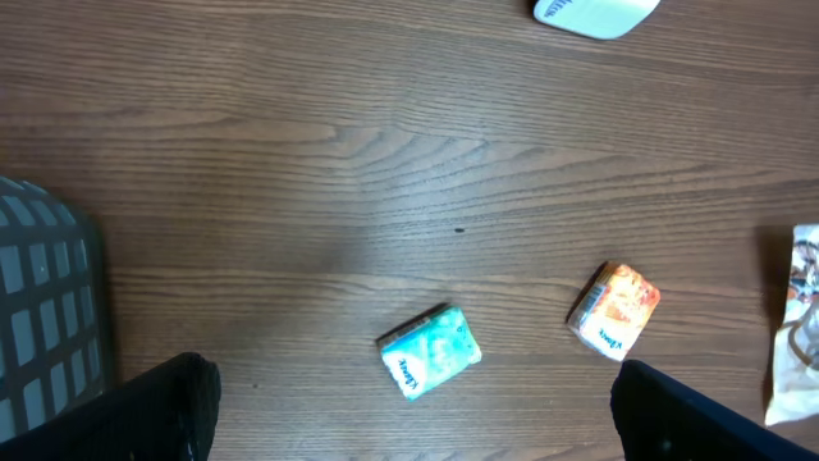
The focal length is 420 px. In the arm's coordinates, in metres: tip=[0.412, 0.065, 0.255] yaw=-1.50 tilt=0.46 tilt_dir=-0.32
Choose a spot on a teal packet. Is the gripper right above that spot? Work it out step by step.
Teal packet: pixel (429, 351)
Where the gripper would land: (353, 259)
Gap right in the picture ≈ 0.061 m
Gap up in the picture ≈ -0.073 m
Picture right, in the arm's axes = (cos(yaw), sin(yaw)) = (cos(-1.50), sin(-1.50)) = (0.071, -0.997)
Picture up, in the arm's axes = (-sin(yaw), cos(yaw)) = (0.997, 0.071)
Move = gap right × picture right + gap up × picture up = 0.061 × (0.071, -0.997) + (-0.073) × (0.997, 0.071) = (-0.068, -0.066) m
New position = tip + move = (0.412, 0.065) + (-0.068, -0.066) = (0.344, -0.001) m
Length of the move = √((-0.068)² + (-0.066)²) = 0.095 m
Lined up (within 0.02 m)? 0.095 ≥ 0.02, so no
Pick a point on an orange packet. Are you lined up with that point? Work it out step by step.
Orange packet: pixel (614, 309)
Where the gripper would land: (353, 259)
Gap right in the picture ≈ 0.230 m
Gap up in the picture ≈ -0.043 m
Picture right, in the arm's axes = (cos(yaw), sin(yaw)) = (cos(-1.50), sin(-1.50)) = (0.071, -0.997)
Picture up, in the arm's axes = (-sin(yaw), cos(yaw)) = (0.997, 0.071)
Move = gap right × picture right + gap up × picture up = 0.230 × (0.071, -0.997) + (-0.043) × (0.997, 0.071) = (-0.027, -0.232) m
New position = tip + move = (0.412, 0.065) + (-0.027, -0.232) = (0.385, -0.167) m
Length of the move = √((-0.027)² + (-0.232)²) = 0.234 m
Lined up (within 0.02 m)? 0.234 ≥ 0.02, so no
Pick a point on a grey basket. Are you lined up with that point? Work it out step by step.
Grey basket: pixel (46, 319)
Where the gripper would land: (353, 259)
Gap right in the picture ≈ -0.172 m
Gap up in the picture ≈ -0.021 m
Picture right, in the arm's axes = (cos(yaw), sin(yaw)) = (cos(-1.50), sin(-1.50)) = (0.071, -0.997)
Picture up, in the arm's axes = (-sin(yaw), cos(yaw)) = (0.997, 0.071)
Move = gap right × picture right + gap up × picture up = -0.172 × (0.071, -0.997) + (-0.021) × (0.997, 0.071) = (-0.033, 0.170) m
New position = tip + move = (0.412, 0.065) + (-0.033, 0.170) = (0.379, 0.235) m
Length of the move = √((-0.033)² + 0.170²) = 0.173 m
Lined up (within 0.02 m)? 0.173 ≥ 0.02, so no
